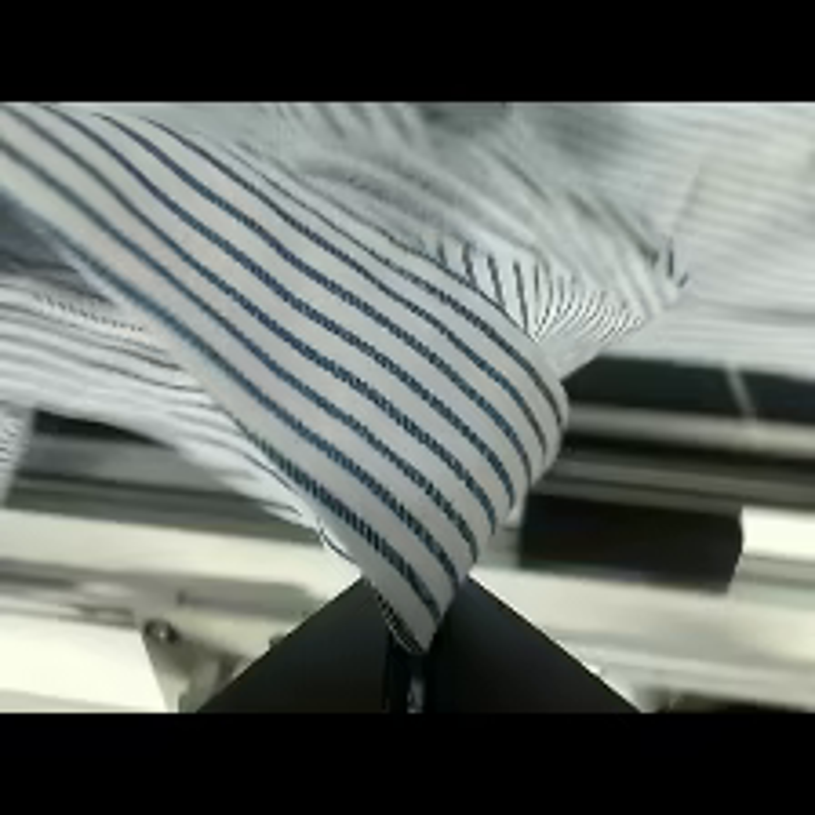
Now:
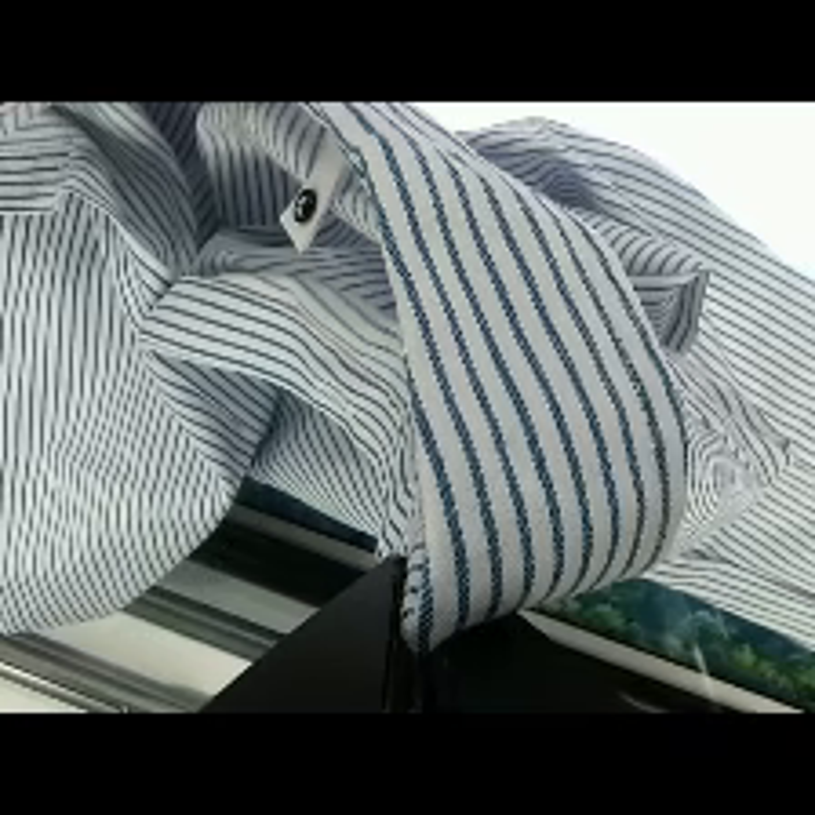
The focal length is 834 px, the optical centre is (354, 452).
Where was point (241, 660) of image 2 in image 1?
[176, 528]
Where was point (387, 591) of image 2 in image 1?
on the gripper
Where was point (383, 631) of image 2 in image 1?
on the gripper
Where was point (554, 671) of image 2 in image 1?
on the gripper
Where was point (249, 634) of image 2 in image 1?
[171, 502]
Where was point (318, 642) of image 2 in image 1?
on the gripper
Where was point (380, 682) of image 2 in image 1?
on the gripper
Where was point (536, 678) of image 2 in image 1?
on the gripper
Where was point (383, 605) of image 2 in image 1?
on the gripper
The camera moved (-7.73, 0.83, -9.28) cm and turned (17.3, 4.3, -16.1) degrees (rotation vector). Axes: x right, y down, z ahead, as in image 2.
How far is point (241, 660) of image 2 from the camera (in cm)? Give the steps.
Same point in image 1: (176, 528)
Lens distortion: small
Corrected for the turn = (176, 528) rotated by (-17.3, -4.3, 16.1) degrees = (42, 730)
Parallax in x = 42 - 241 = -199 px
Pixels from centre = 42 - 354 = -312 px
Depth = (focal length * move right - pixels from centre * move ahead) / parallax = (834 * (-7.73) - (-312) * (-9.28)) / (-199) = (-6446.82 - 2895.36) / (-199) = -9342.18 / (-199) = 46.9 cm
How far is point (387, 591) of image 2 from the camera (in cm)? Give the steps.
Same point in image 1: it moves with the camera, so can't triangulate
Depth ~ 14.3 cm
